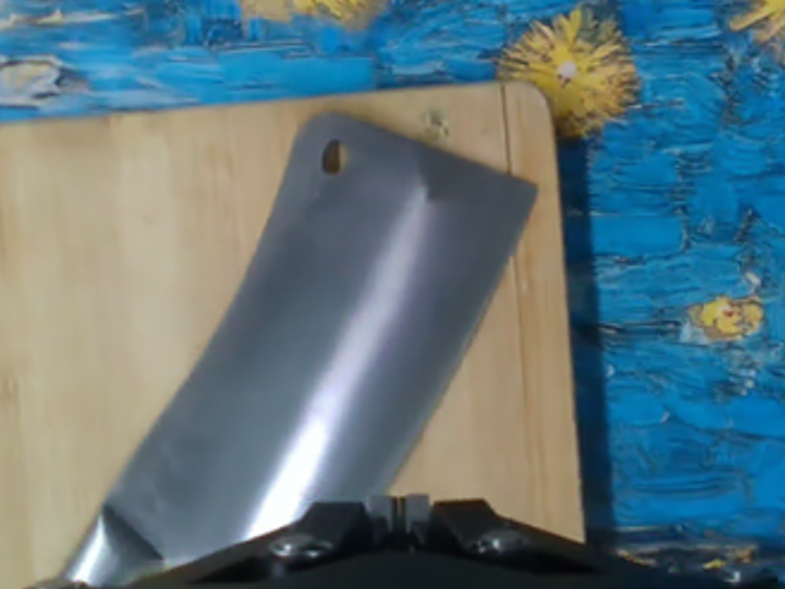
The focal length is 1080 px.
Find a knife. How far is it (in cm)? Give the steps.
Location: (288, 427)
Opposite edges: (214, 336), (414, 443)
Apparent size = sqrt((414 - 214)^2 + (443 - 336)^2) = 227 px
Physical size ≈ 8.2 cm
Depth = focal length * physical size / apparent size = 1080 * 8.2 / 227 = 39.0 cm
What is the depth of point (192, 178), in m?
0.384
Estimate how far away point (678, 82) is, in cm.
39.8
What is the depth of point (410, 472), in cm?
39.1
